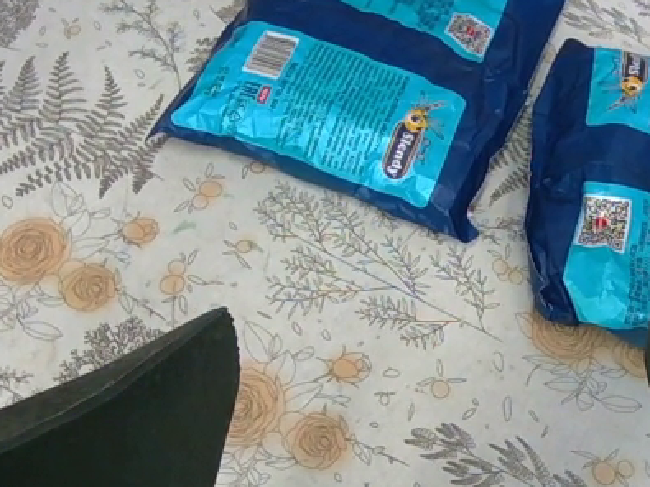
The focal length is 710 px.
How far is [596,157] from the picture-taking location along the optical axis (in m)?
0.36

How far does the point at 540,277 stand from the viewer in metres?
0.35

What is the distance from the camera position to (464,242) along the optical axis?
390 millimetres

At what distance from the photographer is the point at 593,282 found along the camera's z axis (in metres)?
0.33

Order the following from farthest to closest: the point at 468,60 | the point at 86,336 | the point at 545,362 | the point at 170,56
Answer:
the point at 170,56 → the point at 468,60 → the point at 86,336 → the point at 545,362

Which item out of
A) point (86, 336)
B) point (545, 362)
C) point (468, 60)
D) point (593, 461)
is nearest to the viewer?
point (593, 461)

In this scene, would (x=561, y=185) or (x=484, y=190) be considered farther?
(x=484, y=190)

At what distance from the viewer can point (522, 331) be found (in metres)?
0.36

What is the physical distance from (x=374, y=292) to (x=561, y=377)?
10.8 centimetres

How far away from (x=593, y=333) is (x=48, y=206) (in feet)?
1.00

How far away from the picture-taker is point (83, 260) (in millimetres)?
404

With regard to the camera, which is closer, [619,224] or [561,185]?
[619,224]

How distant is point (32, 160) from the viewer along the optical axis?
437 millimetres

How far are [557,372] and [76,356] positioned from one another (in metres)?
0.24

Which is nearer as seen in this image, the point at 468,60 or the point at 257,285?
the point at 257,285

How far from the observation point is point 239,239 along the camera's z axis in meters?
0.40

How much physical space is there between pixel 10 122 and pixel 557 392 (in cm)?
34.9

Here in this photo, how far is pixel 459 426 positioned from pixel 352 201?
0.14m

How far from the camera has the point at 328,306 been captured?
14.95 inches

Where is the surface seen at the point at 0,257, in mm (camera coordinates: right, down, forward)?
(-168, 7, 408)

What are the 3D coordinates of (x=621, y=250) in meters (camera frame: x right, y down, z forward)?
(0.147, 0.004, 0.336)

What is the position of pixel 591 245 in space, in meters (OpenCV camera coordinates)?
(0.133, 0.001, 0.340)

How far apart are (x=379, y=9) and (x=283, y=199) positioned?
0.13m
